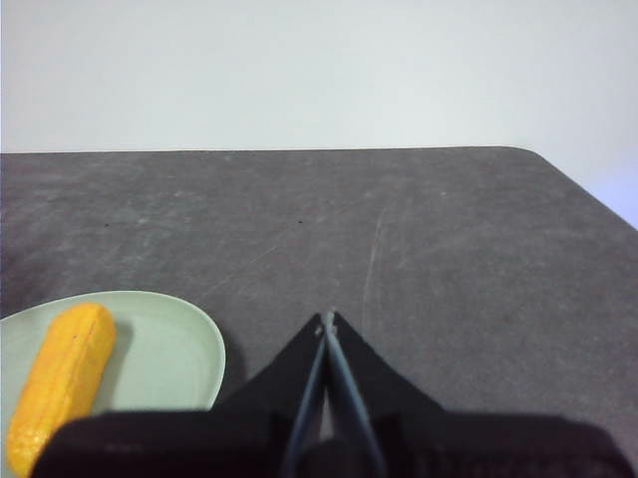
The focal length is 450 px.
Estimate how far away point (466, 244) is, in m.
0.48
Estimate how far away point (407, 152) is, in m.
0.77
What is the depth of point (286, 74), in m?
0.72
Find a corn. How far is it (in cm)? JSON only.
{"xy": [63, 382], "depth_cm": 26.1}
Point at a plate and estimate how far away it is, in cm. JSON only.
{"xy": [184, 349], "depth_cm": 33.0}
